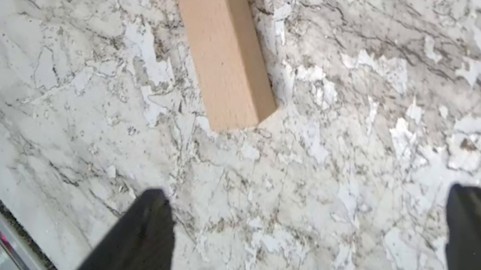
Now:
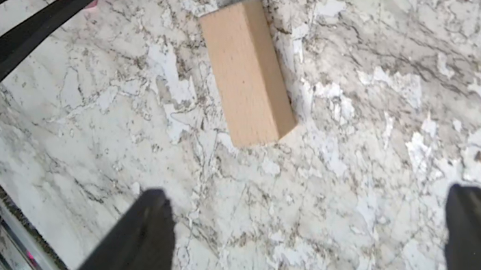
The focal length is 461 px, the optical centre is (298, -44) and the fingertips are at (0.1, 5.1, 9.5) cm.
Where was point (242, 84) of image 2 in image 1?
[221, 66]
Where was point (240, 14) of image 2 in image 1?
out of view
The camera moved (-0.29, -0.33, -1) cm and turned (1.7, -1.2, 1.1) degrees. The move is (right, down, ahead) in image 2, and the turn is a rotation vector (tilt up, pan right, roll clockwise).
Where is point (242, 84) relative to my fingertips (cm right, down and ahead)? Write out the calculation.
In image 1: (221, 66)
Lens distortion: small
Without the rotation = (221, 66) rotated by (-1.7, 1.2, -1.1) degrees = (233, 82)
Disparity in x = 233 - 242 = -9 px, too small to triangulate
Estimated depth: about 21.1 cm
Right of the camera: about -2.6 cm
Down from the camera: about 5.5 cm
Offset = (right, down, depth) - fingertips = (-2.6, 5.5, 21.1) - (0.1, 5.1, 9.5) = (-2.7, 0.4, 11.6) cm
Between the fingers? no
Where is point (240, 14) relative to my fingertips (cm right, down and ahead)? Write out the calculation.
In image 1: out of view, so can't triangulate
Estimated depth: about 20.9 cm
Right of the camera: about -2.6 cm
Down from the camera: about 2.4 cm
Offset = (right, down, depth) - fingertips = (-2.6, 2.4, 20.9) - (0.1, 5.1, 9.5) = (-2.7, -2.7, 11.4) cm
Between the fingers? no
